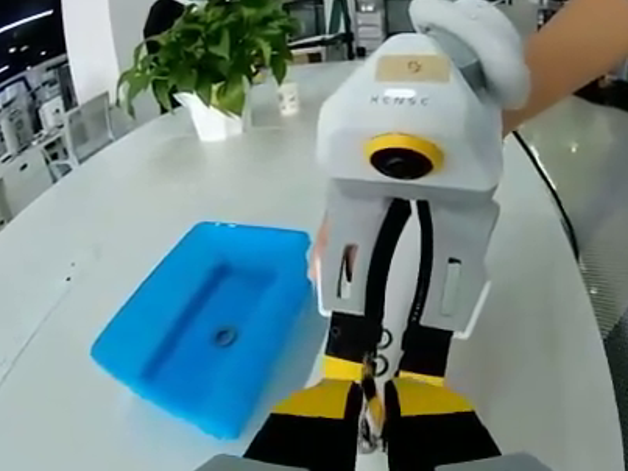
How far is the spot at x=200, y=248 from where the picture was taken?
30.5 centimeters
Could you check if the spot at x=128, y=108 is closer to the camera than 100 centimeters?
yep
I want to know how far the spot at x=433, y=38 is from the camera.
10.0 centimeters
